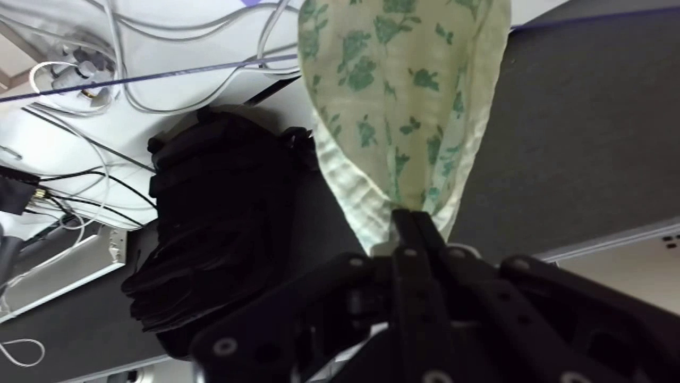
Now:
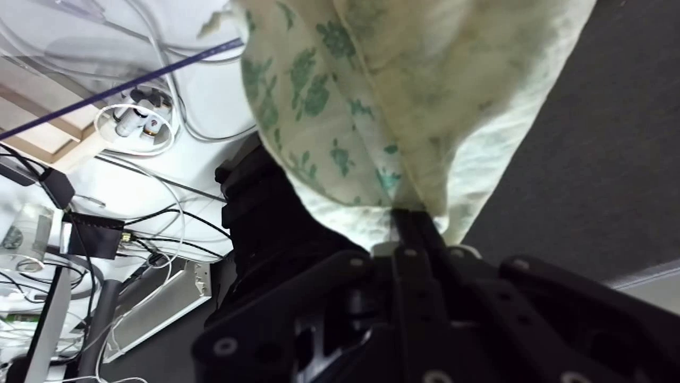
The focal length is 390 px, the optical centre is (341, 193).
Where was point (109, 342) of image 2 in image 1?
[1, 303]
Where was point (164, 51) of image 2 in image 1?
[116, 21]
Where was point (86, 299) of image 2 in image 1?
out of view
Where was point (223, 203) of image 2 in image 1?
[152, 173]
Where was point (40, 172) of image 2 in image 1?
out of view
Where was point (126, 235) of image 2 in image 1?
[40, 191]
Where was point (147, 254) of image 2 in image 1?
[61, 214]
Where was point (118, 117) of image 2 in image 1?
[56, 73]
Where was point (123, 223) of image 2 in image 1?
[39, 178]
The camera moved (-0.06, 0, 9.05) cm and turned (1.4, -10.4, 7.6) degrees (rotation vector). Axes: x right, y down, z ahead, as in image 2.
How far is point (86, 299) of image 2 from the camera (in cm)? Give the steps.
In image 1: out of view, so can't triangulate
Depth by eye ≈ 133.4 cm
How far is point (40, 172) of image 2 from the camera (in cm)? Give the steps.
In image 1: out of view, so can't triangulate
Depth by eye ≈ 80.7 cm
